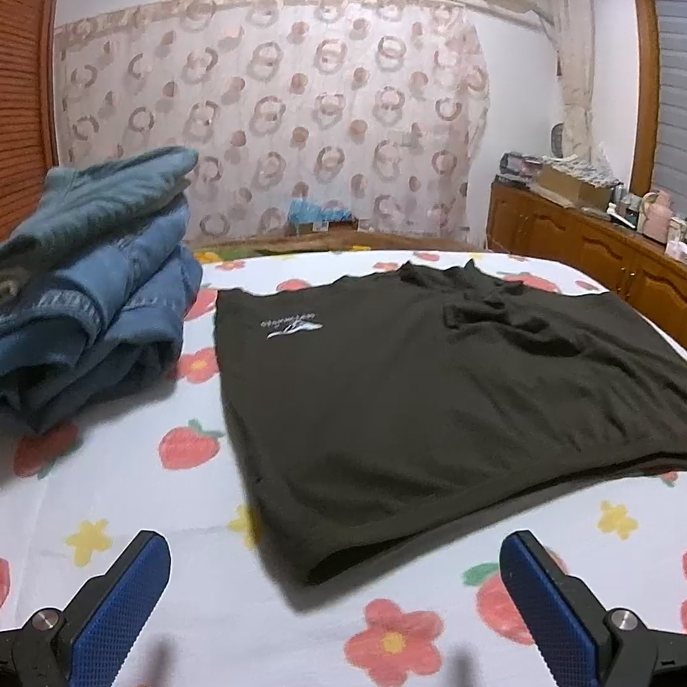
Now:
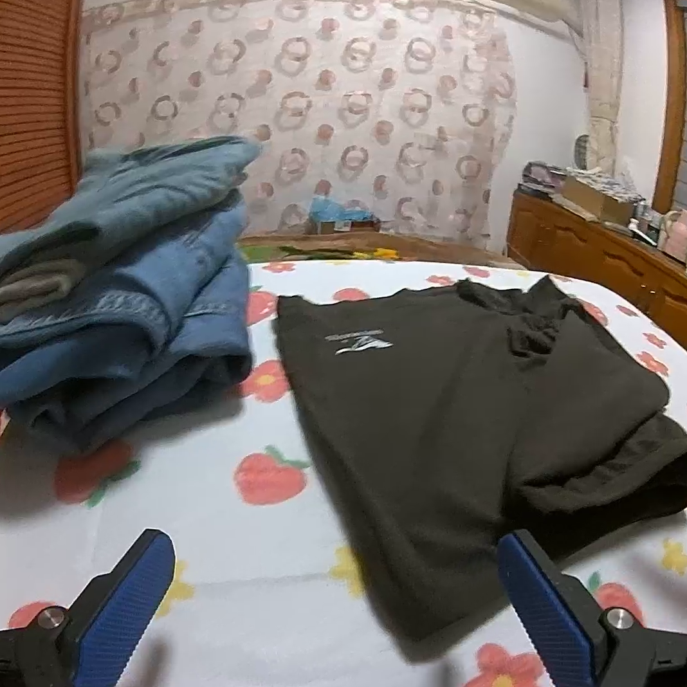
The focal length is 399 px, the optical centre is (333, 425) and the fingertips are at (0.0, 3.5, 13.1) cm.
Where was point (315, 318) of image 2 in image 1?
[250, 307]
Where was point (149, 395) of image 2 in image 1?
[91, 380]
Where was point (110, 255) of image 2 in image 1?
[52, 261]
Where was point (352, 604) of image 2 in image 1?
[245, 554]
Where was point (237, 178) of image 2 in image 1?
[175, 185]
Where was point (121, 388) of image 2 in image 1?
[65, 375]
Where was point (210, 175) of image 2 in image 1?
[146, 184]
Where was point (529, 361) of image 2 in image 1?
[459, 333]
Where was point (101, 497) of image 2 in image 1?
[49, 470]
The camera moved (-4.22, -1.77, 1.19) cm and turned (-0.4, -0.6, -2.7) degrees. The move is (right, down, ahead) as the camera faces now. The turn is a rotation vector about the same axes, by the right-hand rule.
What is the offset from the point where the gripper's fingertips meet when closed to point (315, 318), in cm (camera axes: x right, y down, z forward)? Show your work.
Match in image 1: (250, 307)
Lens distortion: small
Corrected for the turn = (250, 307) rotated by (0.4, 0.6, 2.7) degrees = (260, 301)
Disparity in x = 260 - 315 = -55 px
Pixels from centre = 260 - 333 = -73 px
Depth = (focal length * move right - pixels from centre * move ahead) / disparity = (399 * (-4.22) - (-73) * 1.19) / (-55) = (-1683.78 - (-86.87)) / (-55) = -1596.91 / (-55) = 29.0 cm
Right of the camera ≈ -1.4 cm
Down from the camera ≈ -8.0 cm
From the fingertips = (right, down, depth) - fingertips = (-1.4, -8.0, 29.0) - (0.0, 3.5, 13.1) = (-1.4, -11.5, 15.9) cm
Would the fingertips close on that exact spot? no
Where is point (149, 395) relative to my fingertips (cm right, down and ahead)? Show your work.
Match in image 1: (91, 380)
Lens distortion: too large to triangulate
Depth by eye ≈ 18.4 cm
Right of the camera ≈ -9.2 cm
Down from the camera ≈ -1.5 cm
From the fingertips = (right, down, depth) - fingertips = (-9.2, -1.5, 18.4) - (0.0, 3.5, 13.1) = (-9.2, -5.0, 5.3) cm
Would the fingertips close on that exact spot? no
